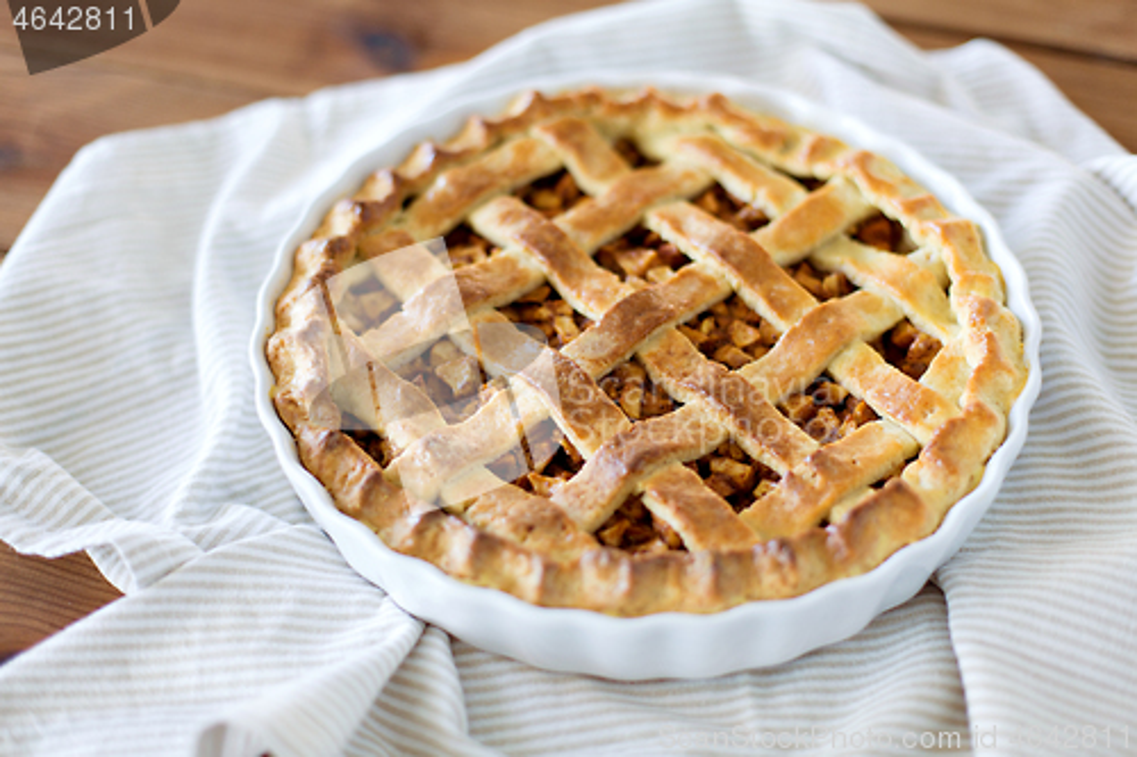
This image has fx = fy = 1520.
(1) how far apart the surface at (x=612, y=39) and the baked pastry located at (x=642, y=355)
I need it in meters. Roughly is fine. Number only.
Solution: 0.25
(2) Estimate the distance from the camera to the surface at (x=1085, y=76). I need it in meters. Roughly is fine. Number only.
Solution: 0.78
(3) Find the distance between the baked pastry located at (x=642, y=355) and the camera. I need it in meters. Roughly is fine. Number only.
Solution: 0.58
(4) What depth does the camera see the white ceramic pie dish located at (x=660, y=628) at, in meters? Roughly is fine. Number only.
Solution: 0.50
(5) Of the surface at (x=294, y=624) and the surface at (x=612, y=39), which sits deeper in the scene?
Solution: surface at (x=612, y=39)
